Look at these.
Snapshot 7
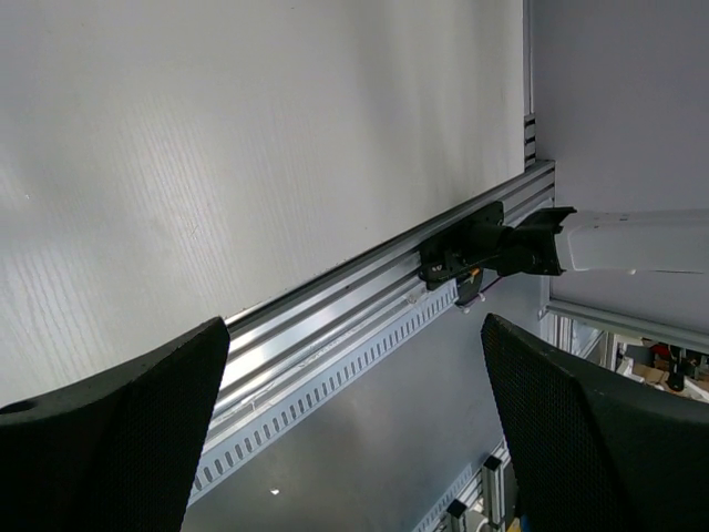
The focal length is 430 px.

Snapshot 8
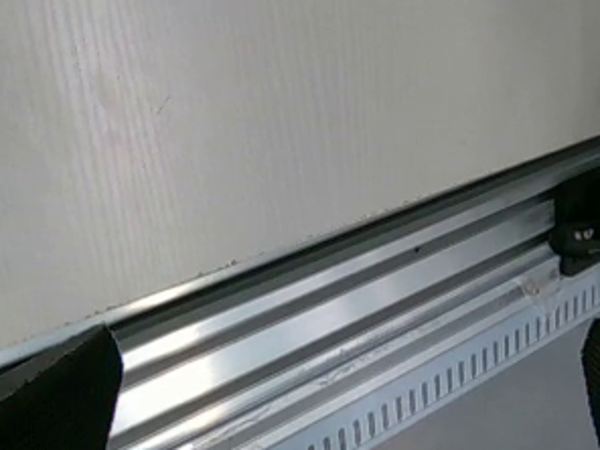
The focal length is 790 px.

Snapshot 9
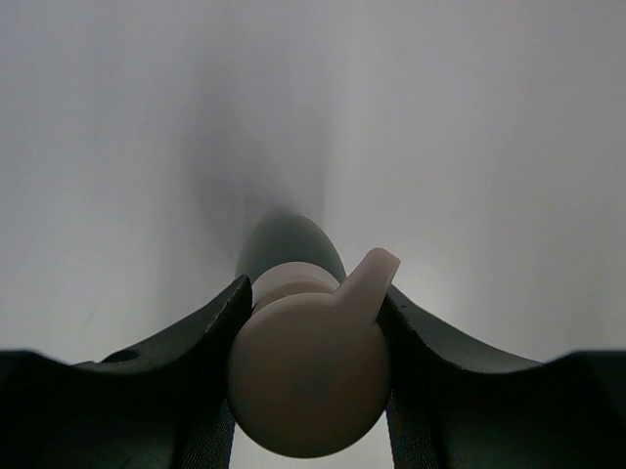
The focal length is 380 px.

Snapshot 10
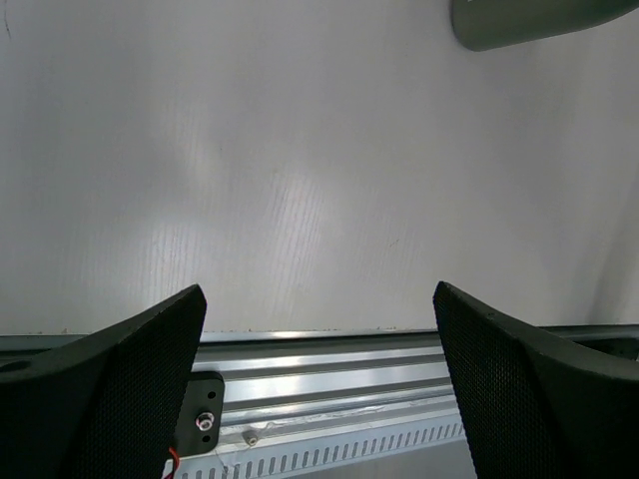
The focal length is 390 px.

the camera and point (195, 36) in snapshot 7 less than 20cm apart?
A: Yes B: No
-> B
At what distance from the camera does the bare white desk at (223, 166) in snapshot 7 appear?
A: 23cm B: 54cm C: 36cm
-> C
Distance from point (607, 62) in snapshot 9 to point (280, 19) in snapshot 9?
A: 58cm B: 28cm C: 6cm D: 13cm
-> B
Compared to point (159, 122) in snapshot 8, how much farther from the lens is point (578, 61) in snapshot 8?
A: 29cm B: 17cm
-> B
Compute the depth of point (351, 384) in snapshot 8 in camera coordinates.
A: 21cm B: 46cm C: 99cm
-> B
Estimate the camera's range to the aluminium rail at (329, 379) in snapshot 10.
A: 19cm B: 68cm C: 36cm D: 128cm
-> C
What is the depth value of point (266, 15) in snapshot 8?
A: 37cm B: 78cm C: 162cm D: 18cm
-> A
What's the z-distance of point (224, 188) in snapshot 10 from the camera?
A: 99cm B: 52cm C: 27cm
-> C
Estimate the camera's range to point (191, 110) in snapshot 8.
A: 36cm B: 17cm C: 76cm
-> A
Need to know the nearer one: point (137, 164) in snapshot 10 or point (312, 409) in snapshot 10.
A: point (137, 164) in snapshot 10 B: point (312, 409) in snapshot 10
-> A
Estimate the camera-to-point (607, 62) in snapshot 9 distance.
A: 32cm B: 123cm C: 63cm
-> A
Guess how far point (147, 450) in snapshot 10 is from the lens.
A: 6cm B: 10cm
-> B
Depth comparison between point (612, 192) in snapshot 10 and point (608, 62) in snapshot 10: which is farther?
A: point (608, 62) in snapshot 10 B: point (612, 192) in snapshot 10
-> B
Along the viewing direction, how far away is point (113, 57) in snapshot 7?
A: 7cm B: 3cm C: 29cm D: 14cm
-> C
